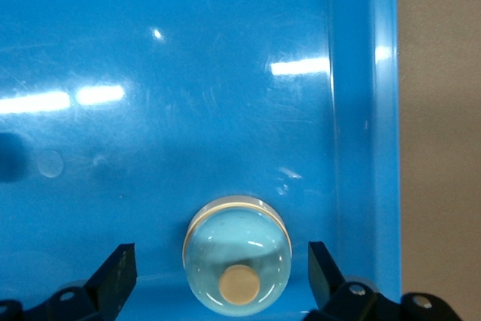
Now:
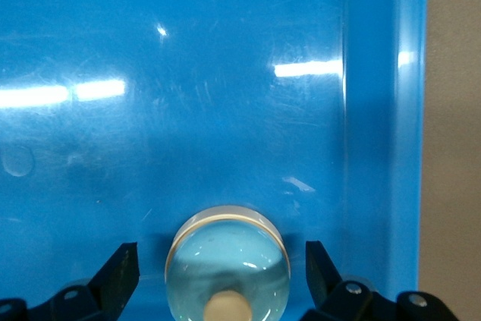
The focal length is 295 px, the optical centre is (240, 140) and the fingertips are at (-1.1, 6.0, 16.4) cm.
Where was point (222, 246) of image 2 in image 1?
[232, 229]
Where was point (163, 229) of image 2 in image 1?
[179, 218]
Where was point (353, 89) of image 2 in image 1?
[340, 88]
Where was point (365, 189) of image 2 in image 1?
[353, 177]
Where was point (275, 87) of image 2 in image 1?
[271, 90]
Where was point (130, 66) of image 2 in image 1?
[145, 77]
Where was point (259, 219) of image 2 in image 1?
[262, 206]
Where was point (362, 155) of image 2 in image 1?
[349, 147]
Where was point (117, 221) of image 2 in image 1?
[139, 213]
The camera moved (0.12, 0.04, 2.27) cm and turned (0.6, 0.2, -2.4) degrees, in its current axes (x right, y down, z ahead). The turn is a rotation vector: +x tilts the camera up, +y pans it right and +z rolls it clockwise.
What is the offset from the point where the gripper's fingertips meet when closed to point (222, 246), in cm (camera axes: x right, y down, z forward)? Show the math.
In image 1: (232, 229)
Lens distortion: small
Without the rotation = (232, 229) rotated by (-0.6, -0.2, 2.4) degrees = (227, 232)
Parallax in y = 232 - 246 = -14 px
Pixels from centre = 232 - 140 = 92 px
Depth = (focal length * move down - pixels from centre * move ahead) / parallax = (295 * 0.04 - 92 * 2.27) / (-14) = (11.8 - 208.84) / (-14) = -197.04 / (-14) = 14.1 cm
Right of the camera = (x - centre x) * depth / focal length = (222 - 240) * 14.1 / 295 = -0.9 cm
Down from the camera = (y - centre y) * depth / focal length = (246 - 140) * 14.1 / 295 = 5.1 cm
From the fingertips = (right, down, depth) - fingertips = (-0.9, 5.1, 14.1) - (-1.1, 6.0, 16.4) = (0.2, -0.9, -2.3) cm
Between the fingers? maybe
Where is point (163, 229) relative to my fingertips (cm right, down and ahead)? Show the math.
In image 1: (179, 218)
Lens distortion: small
Without the rotation = (179, 218) rotated by (-0.6, -0.2, 2.4) degrees = (174, 219)
Parallax in x = 174 - 163 = 11 px
Pixels from centre = 174 - 240 = -66 px
Depth = (focal length * move right - pixels from centre * move ahead) / parallax = (295 * 0.12 - (-66) * 2.27) / 11 = (35.4 - (-149.82)) / 11 = 185.22 / 11 = 16.8 cm
Right of the camera = (x - centre x) * depth / focal length = (163 - 240) * 16.8 / 295 = -4.4 cm
Down from the camera = (y - centre y) * depth / focal length = (229 - 140) * 16.8 / 295 = 5.1 cm
From the fingertips = (right, down, depth) - fingertips = (-4.4, 5.1, 16.8) - (-1.1, 6.0, 16.4) = (-3.3, -0.9, 0.4) cm
Between the fingers? maybe
